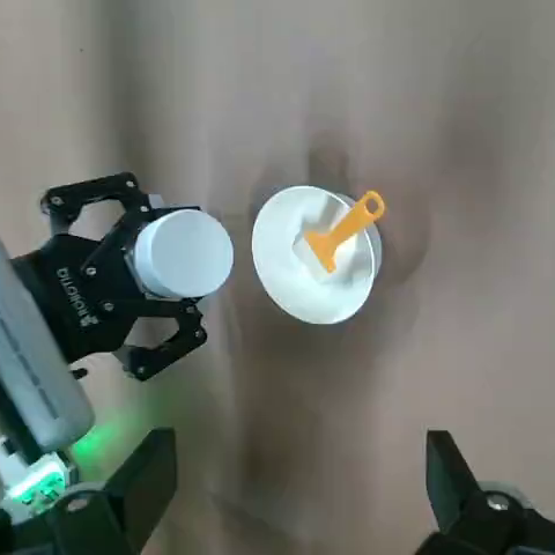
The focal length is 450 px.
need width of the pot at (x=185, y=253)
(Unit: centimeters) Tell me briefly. The estimated width of the pot at (x=185, y=253) is 5.9 centimeters.
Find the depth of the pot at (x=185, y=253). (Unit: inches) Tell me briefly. In this image, the depth of the pot at (x=185, y=253) is roughly 10.6 inches.
